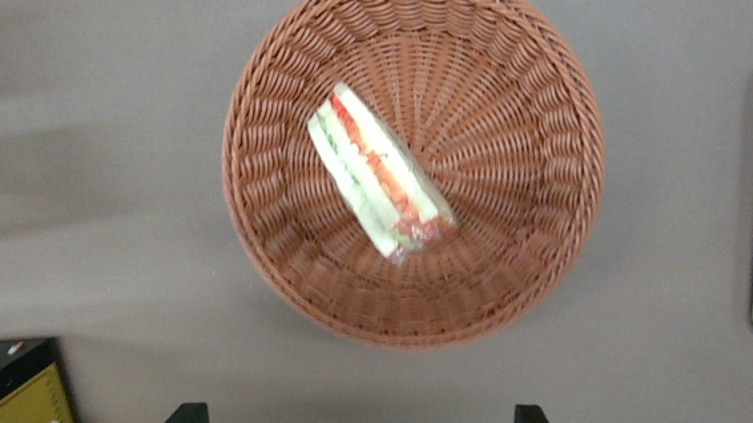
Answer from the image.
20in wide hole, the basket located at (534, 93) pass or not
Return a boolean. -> true
